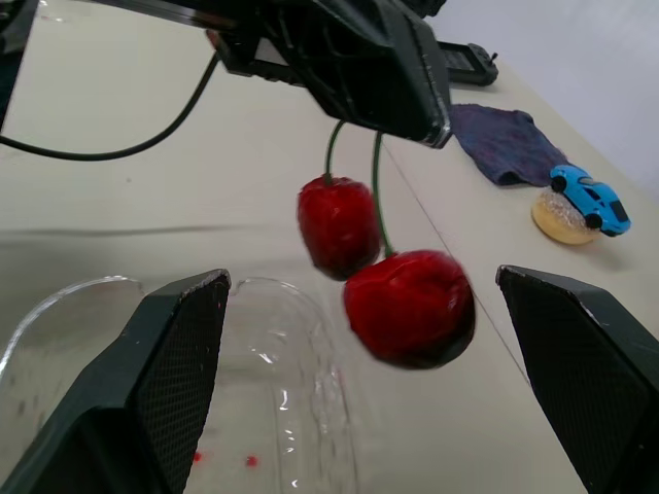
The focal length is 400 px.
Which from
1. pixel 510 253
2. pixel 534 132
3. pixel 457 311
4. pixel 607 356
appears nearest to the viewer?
pixel 607 356

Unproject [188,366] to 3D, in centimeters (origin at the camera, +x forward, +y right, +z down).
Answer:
(7.3, -2.5, 2.1)

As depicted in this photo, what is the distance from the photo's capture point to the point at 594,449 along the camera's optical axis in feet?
0.22

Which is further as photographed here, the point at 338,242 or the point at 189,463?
the point at 338,242

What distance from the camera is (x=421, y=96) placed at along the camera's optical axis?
72 millimetres

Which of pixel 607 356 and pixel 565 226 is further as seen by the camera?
pixel 565 226

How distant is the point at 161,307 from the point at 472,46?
766 mm

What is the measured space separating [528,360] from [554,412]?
0.52 inches

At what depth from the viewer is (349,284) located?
0.09 metres

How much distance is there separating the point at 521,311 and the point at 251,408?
20.5 cm

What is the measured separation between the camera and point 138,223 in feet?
1.08

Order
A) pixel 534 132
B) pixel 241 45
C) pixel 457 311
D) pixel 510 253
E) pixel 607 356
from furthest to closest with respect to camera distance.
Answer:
pixel 534 132
pixel 510 253
pixel 241 45
pixel 457 311
pixel 607 356

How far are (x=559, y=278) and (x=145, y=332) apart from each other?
81 mm

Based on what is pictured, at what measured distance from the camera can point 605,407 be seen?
6.4cm

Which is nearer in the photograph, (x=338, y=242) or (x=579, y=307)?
(x=579, y=307)

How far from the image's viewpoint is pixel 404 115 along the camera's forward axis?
7.5cm

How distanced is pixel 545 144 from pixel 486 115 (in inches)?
3.64

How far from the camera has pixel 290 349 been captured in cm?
28.0

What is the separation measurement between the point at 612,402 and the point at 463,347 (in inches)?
1.08

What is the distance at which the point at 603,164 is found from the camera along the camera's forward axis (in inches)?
23.55

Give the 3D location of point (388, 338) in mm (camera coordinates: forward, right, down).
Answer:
(83, 12, 18)

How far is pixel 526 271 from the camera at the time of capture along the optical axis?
0.09 metres

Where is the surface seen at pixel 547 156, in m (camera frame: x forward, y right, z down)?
(0.553, 0.300, -0.127)
